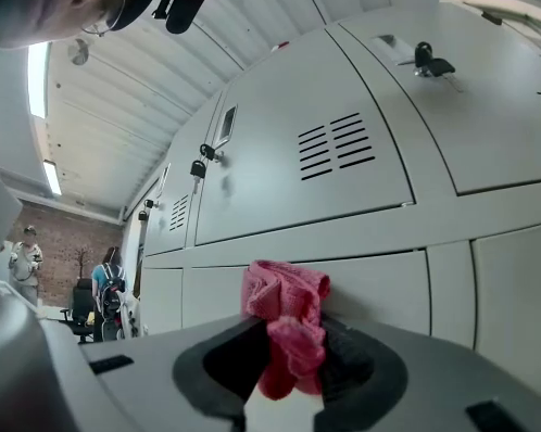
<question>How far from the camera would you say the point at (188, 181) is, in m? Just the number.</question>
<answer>0.31</answer>
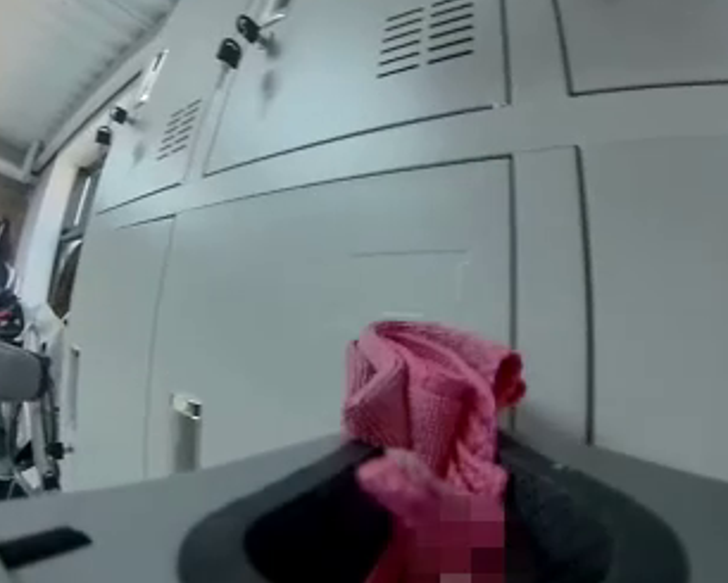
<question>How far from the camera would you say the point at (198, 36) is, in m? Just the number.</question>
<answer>0.41</answer>
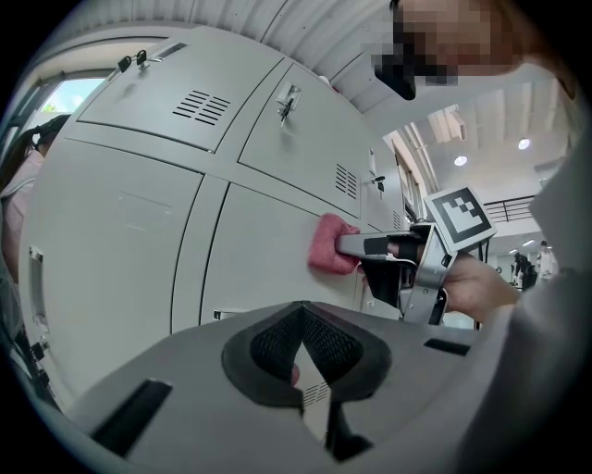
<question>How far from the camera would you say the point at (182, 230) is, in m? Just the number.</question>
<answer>0.12</answer>
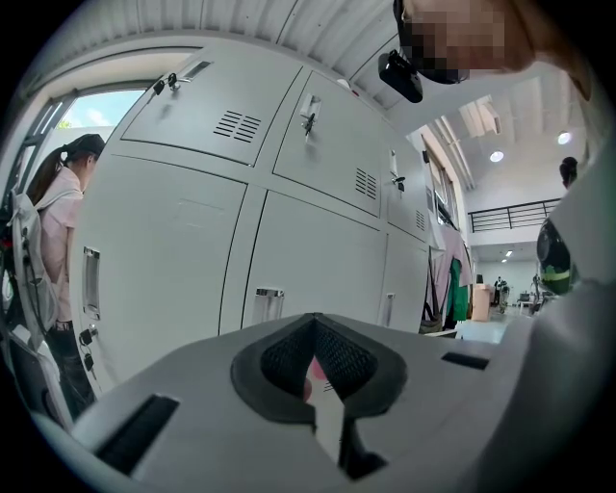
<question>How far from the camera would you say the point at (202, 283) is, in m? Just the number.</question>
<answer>0.16</answer>
